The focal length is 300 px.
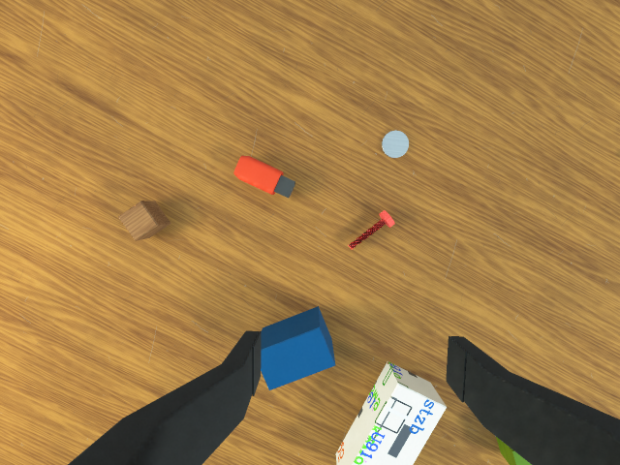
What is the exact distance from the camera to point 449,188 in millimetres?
256

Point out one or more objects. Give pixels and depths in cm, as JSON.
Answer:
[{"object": "box", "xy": [392, 420], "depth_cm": 23.9}, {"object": "plug", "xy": [263, 176], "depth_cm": 23.8}, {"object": "block", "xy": [295, 348], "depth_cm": 22.2}, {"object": "coin", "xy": [395, 143], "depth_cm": 25.0}, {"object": "bolt", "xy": [374, 228], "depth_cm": 25.0}]

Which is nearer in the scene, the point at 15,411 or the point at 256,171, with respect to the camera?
the point at 256,171

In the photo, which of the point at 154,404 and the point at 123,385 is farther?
the point at 123,385

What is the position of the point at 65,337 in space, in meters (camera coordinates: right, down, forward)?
(-0.220, 0.095, 0.271)

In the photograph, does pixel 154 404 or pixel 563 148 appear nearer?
pixel 154 404

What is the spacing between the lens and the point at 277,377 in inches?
8.83

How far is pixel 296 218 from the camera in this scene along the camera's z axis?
0.850ft

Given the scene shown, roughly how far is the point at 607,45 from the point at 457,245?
199mm

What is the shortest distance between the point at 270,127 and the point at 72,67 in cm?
17.0

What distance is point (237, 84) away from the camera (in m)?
0.249

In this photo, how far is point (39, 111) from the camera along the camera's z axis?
0.826 feet

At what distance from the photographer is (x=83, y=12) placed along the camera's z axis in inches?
9.60

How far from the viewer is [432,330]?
26.8cm

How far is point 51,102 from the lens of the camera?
0.823ft

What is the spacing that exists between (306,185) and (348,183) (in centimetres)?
3.5

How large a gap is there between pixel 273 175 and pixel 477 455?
31.5 cm

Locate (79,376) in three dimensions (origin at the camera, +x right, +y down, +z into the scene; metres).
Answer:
(-0.210, 0.131, 0.274)
